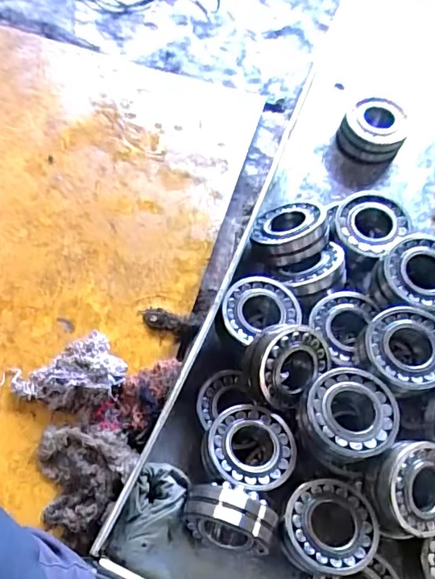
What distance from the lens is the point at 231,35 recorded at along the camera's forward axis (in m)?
1.308

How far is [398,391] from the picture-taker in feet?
2.164

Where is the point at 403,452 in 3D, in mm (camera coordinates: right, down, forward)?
(219, 201, 602)

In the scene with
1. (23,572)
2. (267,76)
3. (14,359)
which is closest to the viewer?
(23,572)

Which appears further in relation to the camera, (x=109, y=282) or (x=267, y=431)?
(x=109, y=282)

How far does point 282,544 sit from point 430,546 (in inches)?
7.47

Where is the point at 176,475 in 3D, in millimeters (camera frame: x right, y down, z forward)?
(-53, 247, 607)

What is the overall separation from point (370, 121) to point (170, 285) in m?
0.424

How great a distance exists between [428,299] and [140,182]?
24.61 inches

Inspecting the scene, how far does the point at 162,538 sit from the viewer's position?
0.560 metres

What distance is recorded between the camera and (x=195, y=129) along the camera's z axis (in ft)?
3.846

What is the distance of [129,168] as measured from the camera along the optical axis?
1115 millimetres

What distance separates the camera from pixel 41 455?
0.737m

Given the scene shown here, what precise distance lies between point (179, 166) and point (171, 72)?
0.335m

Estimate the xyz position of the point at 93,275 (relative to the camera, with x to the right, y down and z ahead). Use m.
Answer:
(-0.247, -0.020, 0.958)

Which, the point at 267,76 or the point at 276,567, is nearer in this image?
the point at 276,567

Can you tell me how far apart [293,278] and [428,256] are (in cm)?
17.3

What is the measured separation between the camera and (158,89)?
1306 mm

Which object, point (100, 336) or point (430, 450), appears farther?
point (100, 336)

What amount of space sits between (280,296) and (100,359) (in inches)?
12.09

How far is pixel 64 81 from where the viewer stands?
1379mm

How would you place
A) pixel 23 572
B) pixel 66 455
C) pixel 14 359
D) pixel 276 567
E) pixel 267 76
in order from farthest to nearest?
pixel 267 76, pixel 14 359, pixel 66 455, pixel 276 567, pixel 23 572

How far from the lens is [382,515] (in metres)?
0.615
